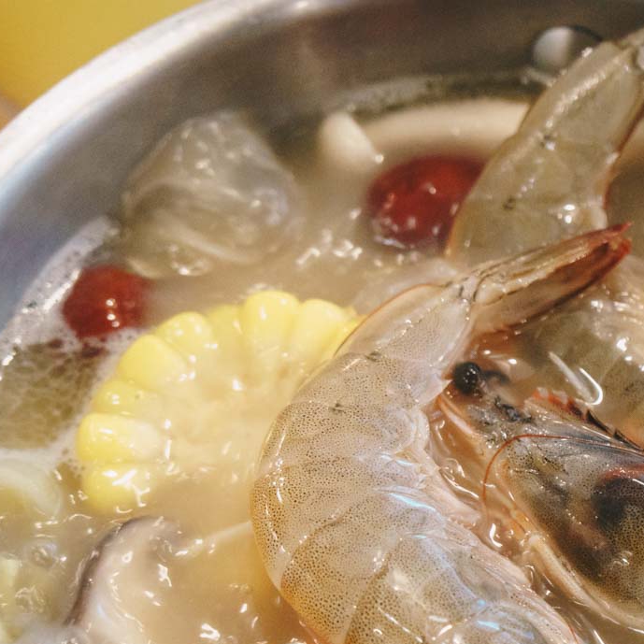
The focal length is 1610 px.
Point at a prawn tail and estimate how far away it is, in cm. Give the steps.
Location: (544, 278)
Opposite edges: (475, 311), (625, 238)
Apparent size = √((625 − 475)² + (311 − 238)²) = 167 px
True size ≈ 3.0 cm
Depth = focal length × true size / apparent size = 1610 × 3.0 / 167 = 28.9 cm
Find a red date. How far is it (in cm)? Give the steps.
Location: (419, 199)
Opposite edges: (373, 235), (477, 160)
Apparent size = √((477 − 373)² + (235 − 160)²) = 128 px
True size ≈ 2.5 cm
Depth = focal length × true size / apparent size = 1610 × 2.5 / 128 = 31.4 cm
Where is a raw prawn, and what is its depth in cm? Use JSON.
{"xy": [458, 589], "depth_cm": 25.9}
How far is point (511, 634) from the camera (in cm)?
25.4
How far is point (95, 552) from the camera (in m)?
0.274
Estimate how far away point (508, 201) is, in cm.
30.4
